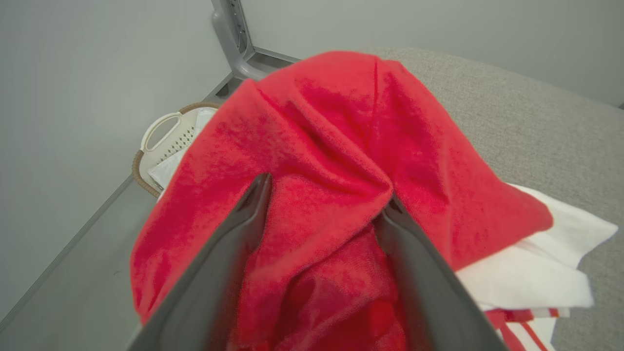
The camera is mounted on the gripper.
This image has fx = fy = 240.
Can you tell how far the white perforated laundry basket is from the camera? 54.4 cm.
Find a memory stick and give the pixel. Not in frame.
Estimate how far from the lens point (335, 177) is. 10.1 cm.
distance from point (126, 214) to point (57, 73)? 34.6 cm.
